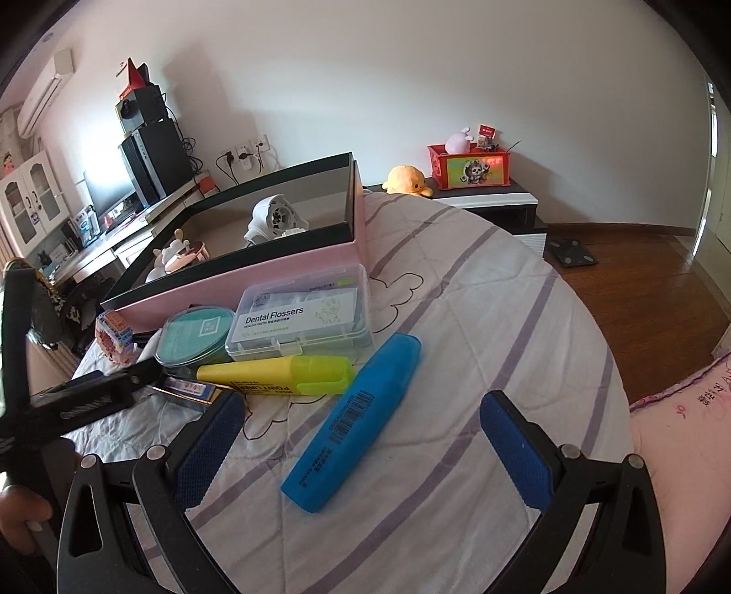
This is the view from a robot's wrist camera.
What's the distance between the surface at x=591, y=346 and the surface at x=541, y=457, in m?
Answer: 0.113 m.
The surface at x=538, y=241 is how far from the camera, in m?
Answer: 0.996 m.
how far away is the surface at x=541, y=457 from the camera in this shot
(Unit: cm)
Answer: 6.0 cm.
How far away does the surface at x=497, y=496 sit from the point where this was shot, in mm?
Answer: 90 mm.
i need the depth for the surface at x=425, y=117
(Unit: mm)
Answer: 1021 mm.
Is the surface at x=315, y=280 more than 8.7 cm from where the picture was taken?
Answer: Yes.
